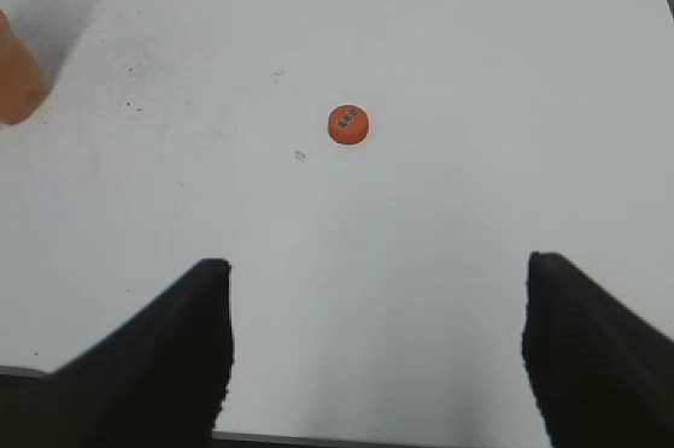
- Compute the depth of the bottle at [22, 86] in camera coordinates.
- 399 mm
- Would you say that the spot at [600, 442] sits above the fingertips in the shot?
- No
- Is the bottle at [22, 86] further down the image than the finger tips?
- No
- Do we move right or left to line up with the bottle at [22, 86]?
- Left
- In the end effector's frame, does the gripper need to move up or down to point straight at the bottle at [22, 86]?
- Down
